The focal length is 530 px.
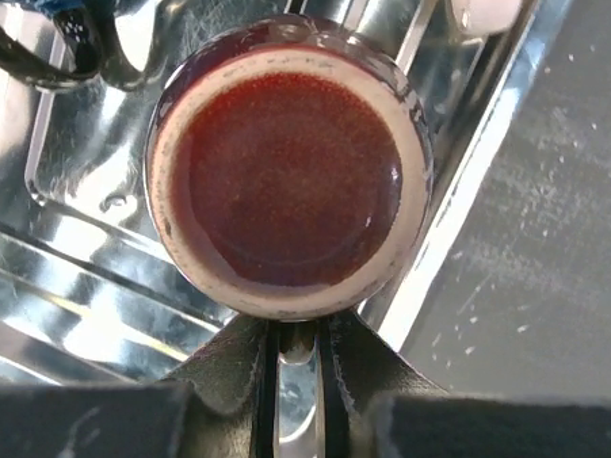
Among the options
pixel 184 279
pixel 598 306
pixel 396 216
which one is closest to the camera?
pixel 396 216

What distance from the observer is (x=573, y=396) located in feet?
0.704

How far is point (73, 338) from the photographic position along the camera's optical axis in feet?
0.814

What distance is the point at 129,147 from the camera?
0.216m

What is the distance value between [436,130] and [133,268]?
140 millimetres

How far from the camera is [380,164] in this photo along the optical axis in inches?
3.11

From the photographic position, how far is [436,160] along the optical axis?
0.196 meters

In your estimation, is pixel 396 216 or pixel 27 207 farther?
pixel 27 207

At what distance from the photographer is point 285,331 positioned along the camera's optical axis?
0.329 ft

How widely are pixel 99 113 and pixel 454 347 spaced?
17.3 centimetres

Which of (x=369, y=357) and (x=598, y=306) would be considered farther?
(x=598, y=306)

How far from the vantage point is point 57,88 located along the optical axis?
0.181m

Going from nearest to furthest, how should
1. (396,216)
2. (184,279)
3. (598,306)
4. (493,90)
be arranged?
(396,216)
(493,90)
(598,306)
(184,279)

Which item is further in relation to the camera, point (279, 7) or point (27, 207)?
point (27, 207)

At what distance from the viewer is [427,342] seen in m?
0.219

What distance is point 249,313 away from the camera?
0.296ft

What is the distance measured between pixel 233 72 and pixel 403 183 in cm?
3.0

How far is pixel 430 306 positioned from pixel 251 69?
0.158 metres

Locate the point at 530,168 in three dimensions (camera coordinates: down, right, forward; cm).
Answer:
(-2.2, 8.3, 19.2)

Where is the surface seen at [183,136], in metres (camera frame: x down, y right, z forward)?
(-0.014, -0.018, 0.079)

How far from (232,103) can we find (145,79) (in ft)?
0.475

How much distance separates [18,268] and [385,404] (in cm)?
24.9

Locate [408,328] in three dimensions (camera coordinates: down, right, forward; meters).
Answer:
(0.040, 0.041, 0.214)
